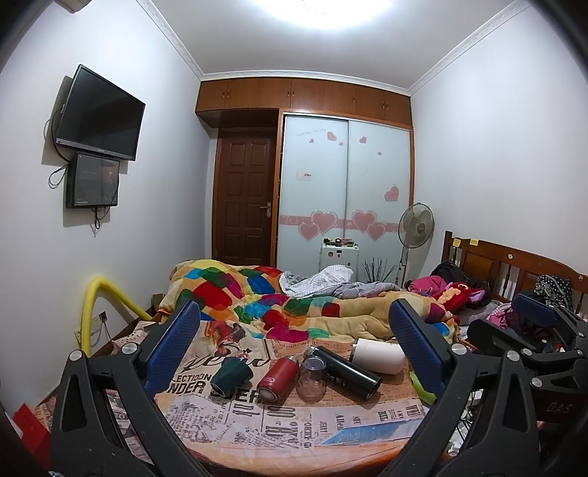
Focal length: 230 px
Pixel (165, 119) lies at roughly 159 cm from the camera.
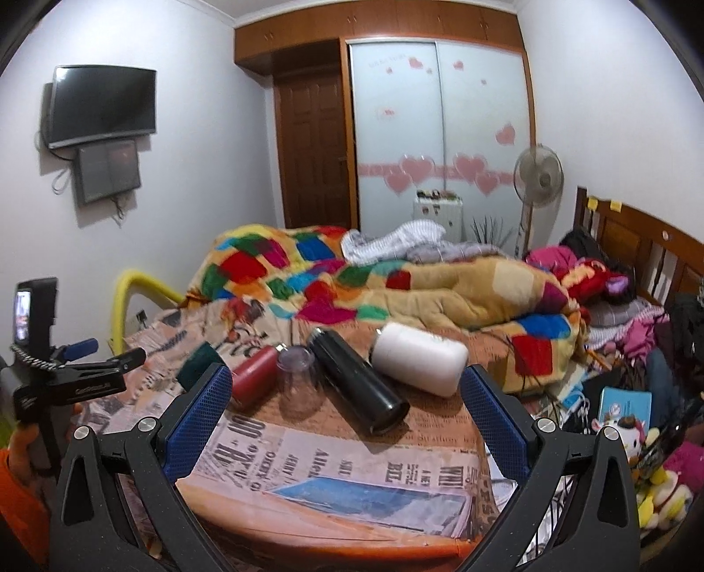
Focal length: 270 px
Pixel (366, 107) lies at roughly 178 cm from the camera.
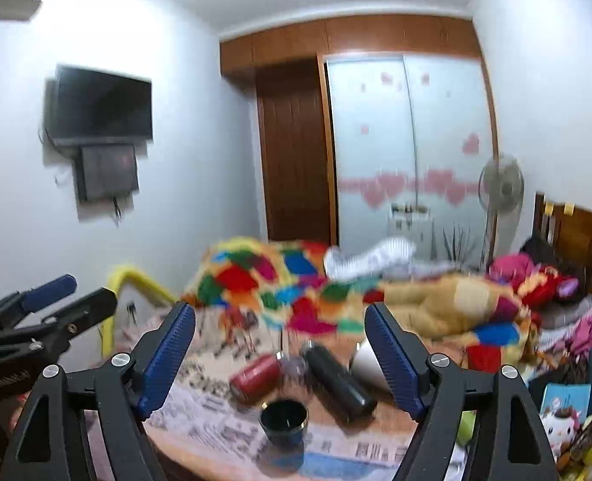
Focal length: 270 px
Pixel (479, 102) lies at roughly 165 cm from the camera.
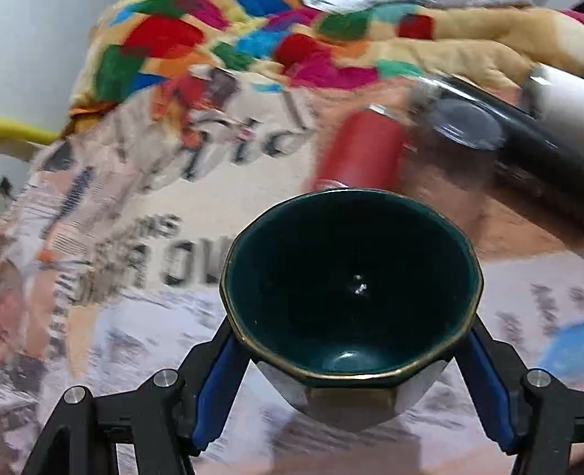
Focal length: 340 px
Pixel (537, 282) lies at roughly 20 cm from the camera.
